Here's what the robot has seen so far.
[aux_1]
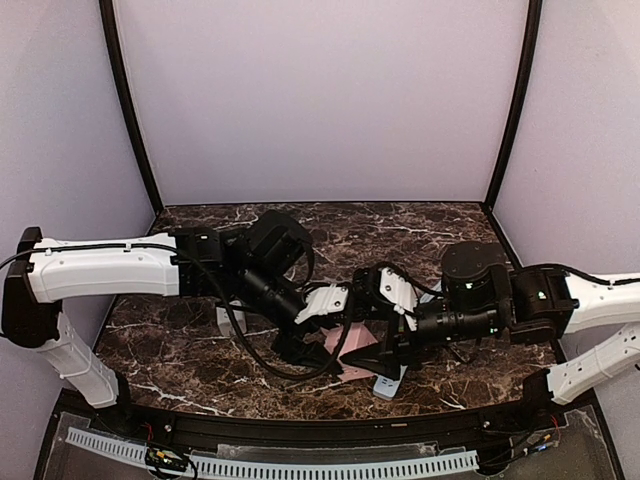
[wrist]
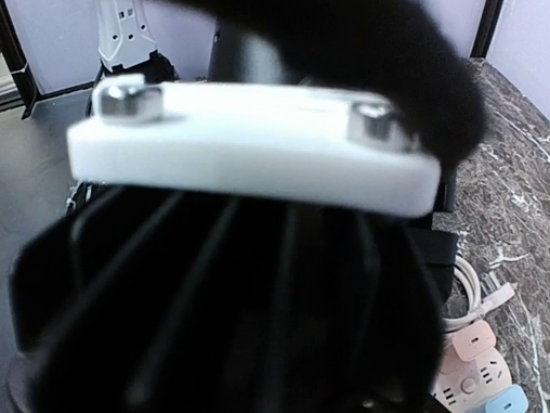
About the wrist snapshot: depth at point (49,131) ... 21.6 inches
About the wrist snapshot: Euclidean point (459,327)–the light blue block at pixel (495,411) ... 4.4 inches
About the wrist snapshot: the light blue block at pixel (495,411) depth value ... 9.0 inches
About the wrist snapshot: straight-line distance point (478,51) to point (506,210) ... 21.1 inches
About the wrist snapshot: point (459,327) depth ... 13.2 inches
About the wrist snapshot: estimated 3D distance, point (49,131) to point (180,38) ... 11.4 inches
